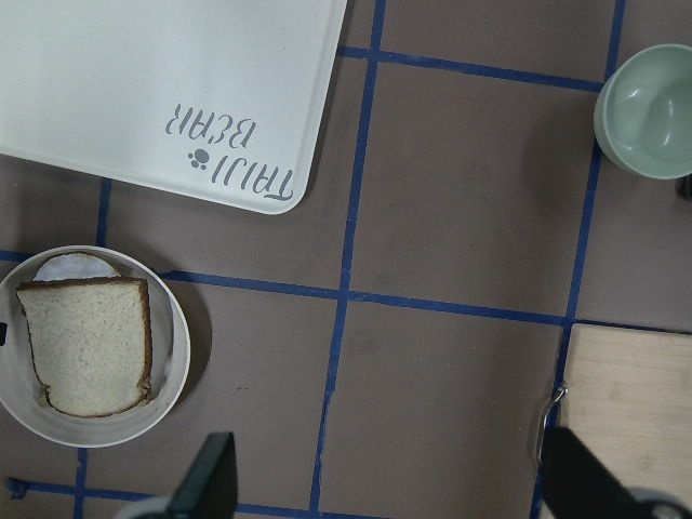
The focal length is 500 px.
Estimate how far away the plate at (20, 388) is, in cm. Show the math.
Real span: about 19.9 cm
Edges: (95, 247), (95, 447)
Span in the image = 447 - 247 = 200 px
Depth = focal length * real span / span in the image = 500 * 19.9 / 200 = 49.8 cm
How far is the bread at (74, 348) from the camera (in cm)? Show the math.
Real span: about 11.5 cm
Edges: (32, 351), (150, 343)
Span in the image = sqrt((150 - 32)^2 + (351 - 343)^2) = 118 px
Depth = focal length * real span / span in the image = 500 * 11.5 / 118 = 48.7 cm
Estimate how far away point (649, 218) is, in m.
0.516
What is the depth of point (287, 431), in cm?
52.5
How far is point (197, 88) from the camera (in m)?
0.486
